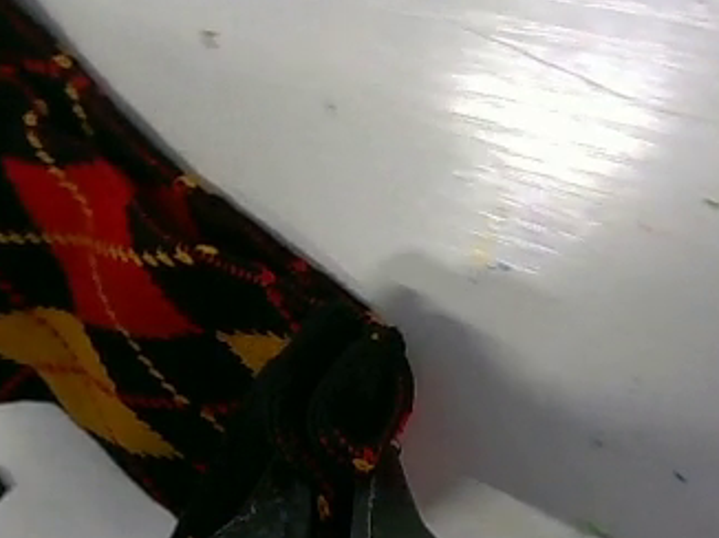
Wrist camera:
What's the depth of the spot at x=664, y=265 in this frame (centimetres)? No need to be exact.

roughly 12 centimetres

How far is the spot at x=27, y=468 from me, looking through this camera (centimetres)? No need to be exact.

roughly 24 centimetres

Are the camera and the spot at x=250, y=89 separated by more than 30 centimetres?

no

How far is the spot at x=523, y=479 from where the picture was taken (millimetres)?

roughly 143 millimetres

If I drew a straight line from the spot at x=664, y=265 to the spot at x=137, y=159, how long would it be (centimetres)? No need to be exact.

roughly 10 centimetres

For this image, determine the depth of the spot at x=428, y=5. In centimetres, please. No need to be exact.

roughly 12 centimetres

